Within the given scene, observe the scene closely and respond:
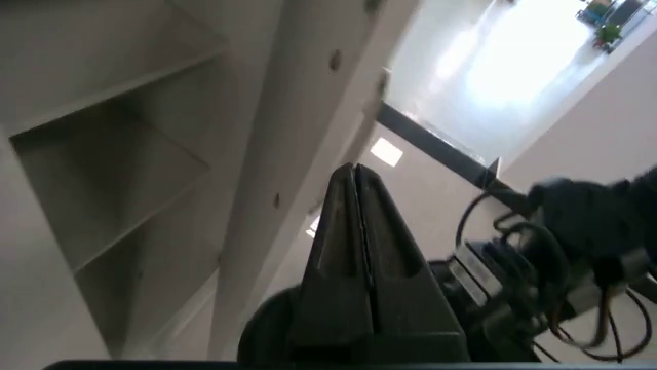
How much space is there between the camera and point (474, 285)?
27.3cm

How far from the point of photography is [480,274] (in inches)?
10.72

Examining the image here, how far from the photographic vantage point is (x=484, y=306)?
10.38 inches

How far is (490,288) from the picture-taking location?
264 mm
